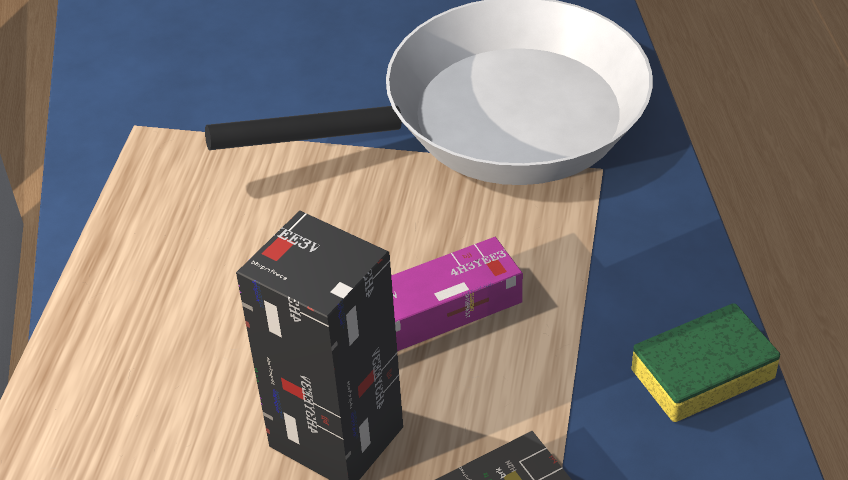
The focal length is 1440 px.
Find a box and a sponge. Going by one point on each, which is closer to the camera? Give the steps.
Box: pixel (323, 346), depth ≈ 93.1 cm
Sponge: pixel (704, 362), depth ≈ 107.7 cm
Comparison: 93.1 < 107.7
Closer to the camera: box
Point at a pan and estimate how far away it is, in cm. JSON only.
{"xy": [494, 93], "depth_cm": 134.4}
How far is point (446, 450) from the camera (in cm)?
106.3
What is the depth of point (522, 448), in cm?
103.7
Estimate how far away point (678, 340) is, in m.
1.09
